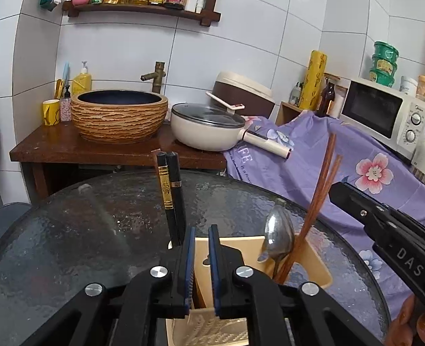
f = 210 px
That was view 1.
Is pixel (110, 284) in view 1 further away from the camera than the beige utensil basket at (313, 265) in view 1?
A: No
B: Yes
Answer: B
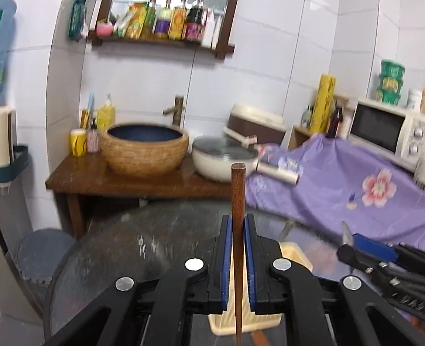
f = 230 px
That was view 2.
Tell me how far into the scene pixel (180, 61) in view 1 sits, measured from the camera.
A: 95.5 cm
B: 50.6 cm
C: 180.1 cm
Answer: A
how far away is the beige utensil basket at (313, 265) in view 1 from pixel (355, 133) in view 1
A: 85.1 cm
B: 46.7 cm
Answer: A
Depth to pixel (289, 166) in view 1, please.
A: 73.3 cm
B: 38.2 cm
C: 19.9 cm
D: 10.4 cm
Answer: A
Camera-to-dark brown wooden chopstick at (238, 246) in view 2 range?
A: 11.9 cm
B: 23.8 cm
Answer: A
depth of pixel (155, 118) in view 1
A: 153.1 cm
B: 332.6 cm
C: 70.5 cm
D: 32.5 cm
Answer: C
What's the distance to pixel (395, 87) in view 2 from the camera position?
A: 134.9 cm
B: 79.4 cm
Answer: B
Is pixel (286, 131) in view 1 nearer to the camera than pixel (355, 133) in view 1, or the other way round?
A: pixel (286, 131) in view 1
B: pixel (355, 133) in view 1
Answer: B
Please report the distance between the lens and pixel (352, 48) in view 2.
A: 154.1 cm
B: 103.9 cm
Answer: B
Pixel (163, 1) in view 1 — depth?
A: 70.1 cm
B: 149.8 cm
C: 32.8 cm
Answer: A
